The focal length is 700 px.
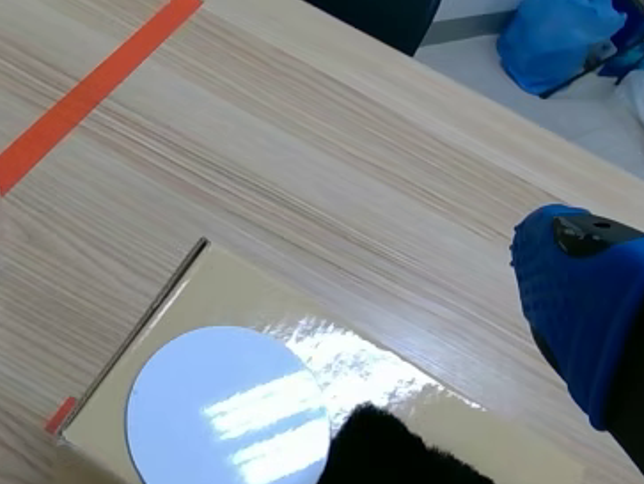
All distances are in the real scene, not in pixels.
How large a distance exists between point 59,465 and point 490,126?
40.9cm

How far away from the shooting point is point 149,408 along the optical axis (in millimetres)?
233

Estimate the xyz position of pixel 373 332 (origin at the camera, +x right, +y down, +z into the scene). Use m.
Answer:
(0.029, 0.052, 0.404)

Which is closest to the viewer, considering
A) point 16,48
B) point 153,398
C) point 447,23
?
point 153,398

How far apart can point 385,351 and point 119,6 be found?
13.68 inches

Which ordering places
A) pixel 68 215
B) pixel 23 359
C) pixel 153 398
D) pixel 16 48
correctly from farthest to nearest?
pixel 16 48
pixel 68 215
pixel 23 359
pixel 153 398

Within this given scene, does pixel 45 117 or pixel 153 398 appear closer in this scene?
pixel 153 398

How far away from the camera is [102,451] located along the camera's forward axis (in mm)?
223

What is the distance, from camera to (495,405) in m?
0.403

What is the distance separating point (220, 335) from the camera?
25.4 centimetres

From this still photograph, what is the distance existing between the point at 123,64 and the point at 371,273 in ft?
0.713

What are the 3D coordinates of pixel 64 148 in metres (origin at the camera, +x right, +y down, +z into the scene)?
(-0.154, -0.056, 0.407)

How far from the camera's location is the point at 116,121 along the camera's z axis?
1.412ft

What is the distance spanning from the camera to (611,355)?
3.69 inches

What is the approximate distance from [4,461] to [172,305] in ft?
0.417

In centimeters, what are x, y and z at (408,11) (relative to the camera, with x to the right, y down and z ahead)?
(7.2, -19.3, 57.4)

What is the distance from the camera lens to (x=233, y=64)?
49.1cm

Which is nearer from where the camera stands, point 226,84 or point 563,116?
point 226,84

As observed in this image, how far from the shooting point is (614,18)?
5.370 feet

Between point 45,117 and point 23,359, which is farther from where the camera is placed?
point 45,117

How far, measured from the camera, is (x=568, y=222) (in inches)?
3.99

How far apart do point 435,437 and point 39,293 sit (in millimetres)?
213

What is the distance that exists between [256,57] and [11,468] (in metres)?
0.319
